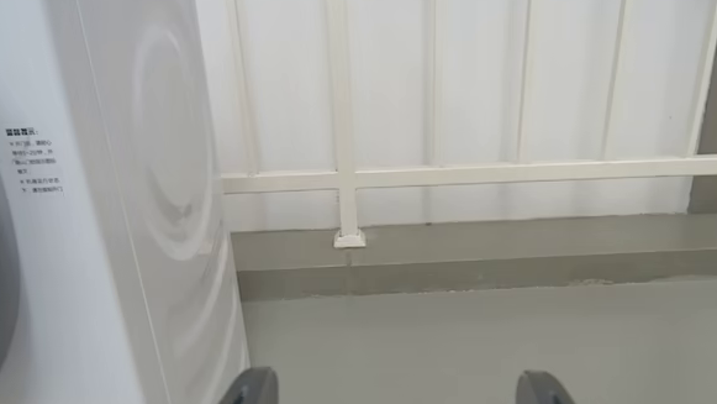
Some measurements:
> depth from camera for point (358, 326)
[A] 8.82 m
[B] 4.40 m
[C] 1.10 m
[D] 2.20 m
C
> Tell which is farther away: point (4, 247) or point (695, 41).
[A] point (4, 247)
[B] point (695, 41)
B
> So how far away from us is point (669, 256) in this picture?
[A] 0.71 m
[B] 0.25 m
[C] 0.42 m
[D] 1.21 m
D
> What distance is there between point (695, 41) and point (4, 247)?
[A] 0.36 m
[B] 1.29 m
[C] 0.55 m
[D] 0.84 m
B
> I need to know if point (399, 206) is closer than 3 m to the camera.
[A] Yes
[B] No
A
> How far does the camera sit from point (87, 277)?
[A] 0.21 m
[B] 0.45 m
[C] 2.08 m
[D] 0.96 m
B
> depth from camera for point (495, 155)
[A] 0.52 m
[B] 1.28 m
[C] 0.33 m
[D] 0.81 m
B
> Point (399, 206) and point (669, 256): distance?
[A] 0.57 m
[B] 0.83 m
A
